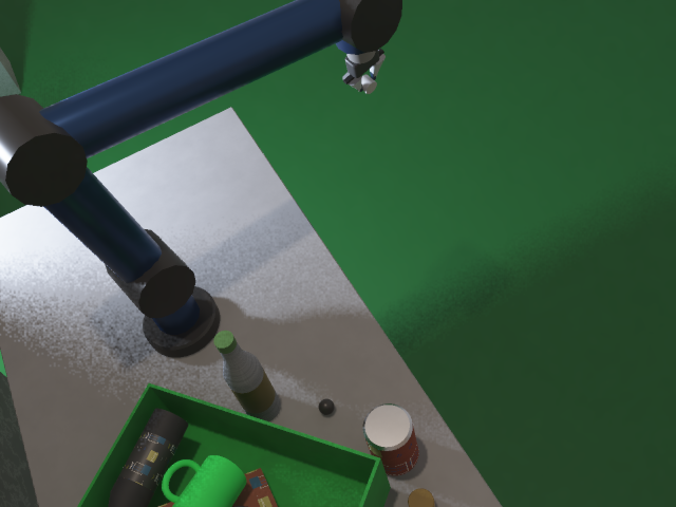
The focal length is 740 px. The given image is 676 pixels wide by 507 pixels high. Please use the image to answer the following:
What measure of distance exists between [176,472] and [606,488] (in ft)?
3.98

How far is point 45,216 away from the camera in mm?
1636

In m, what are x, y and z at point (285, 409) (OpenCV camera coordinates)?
(-0.088, 0.264, 1.252)

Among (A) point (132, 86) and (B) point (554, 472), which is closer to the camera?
(A) point (132, 86)

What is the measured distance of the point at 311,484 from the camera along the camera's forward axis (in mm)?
1163

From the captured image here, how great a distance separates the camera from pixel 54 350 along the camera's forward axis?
1.41 meters

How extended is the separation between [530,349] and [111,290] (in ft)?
4.15

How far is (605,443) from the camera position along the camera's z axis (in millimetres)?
1985

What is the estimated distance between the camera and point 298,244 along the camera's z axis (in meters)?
1.46

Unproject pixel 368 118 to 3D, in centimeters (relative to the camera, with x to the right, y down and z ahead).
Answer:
(11.8, -52.8, 289.9)

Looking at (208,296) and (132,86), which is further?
(208,296)

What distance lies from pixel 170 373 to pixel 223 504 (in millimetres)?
336

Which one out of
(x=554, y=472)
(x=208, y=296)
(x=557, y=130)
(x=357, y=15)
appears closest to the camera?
(x=357, y=15)

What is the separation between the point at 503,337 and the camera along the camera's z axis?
7.307 ft

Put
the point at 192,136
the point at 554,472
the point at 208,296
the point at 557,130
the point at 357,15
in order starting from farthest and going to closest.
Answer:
the point at 557,130
the point at 554,472
the point at 192,136
the point at 208,296
the point at 357,15

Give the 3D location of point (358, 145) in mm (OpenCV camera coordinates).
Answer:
(79, -413, 2821)

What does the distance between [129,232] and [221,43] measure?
1.041 ft

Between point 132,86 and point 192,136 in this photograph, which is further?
point 192,136

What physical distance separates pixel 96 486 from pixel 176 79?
61.1 cm

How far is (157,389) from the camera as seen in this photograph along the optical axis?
1179mm

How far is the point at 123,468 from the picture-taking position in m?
1.13

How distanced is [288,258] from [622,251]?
1332mm

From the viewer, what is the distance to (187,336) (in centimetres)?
133.4
